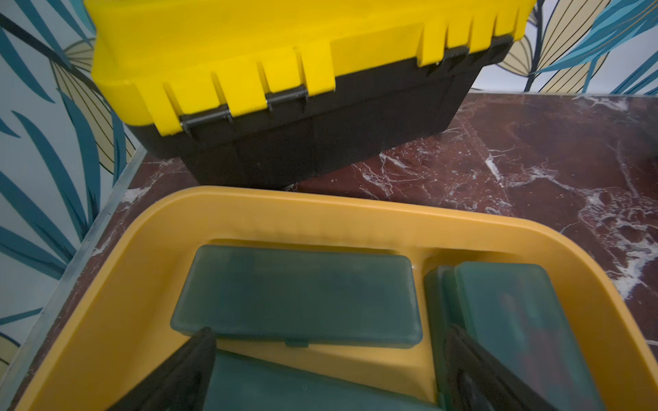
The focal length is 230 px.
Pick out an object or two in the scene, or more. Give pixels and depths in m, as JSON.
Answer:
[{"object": "yellow tray", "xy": [320, 210], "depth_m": 0.194}]

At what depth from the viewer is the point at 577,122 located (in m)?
0.364

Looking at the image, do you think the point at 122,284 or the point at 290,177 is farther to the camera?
the point at 290,177

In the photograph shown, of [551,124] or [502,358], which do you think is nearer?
[502,358]

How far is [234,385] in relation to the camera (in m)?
0.158

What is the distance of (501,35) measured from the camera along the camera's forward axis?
21.1 cm

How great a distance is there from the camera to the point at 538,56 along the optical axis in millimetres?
392

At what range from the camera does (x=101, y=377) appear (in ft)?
0.496

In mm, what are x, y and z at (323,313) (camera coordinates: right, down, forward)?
(-4, 81, 182)

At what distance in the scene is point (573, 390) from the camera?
0.467 feet

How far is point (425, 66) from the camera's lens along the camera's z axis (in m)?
0.204

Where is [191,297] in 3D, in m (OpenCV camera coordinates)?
(-0.111, 0.071, 0.185)

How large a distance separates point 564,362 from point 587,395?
17 mm

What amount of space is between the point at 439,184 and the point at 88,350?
34.5 centimetres

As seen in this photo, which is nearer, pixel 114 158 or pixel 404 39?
pixel 404 39

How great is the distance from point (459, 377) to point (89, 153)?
43.8cm

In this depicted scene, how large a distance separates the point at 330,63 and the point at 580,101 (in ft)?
1.627

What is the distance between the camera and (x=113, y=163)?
1.103 feet
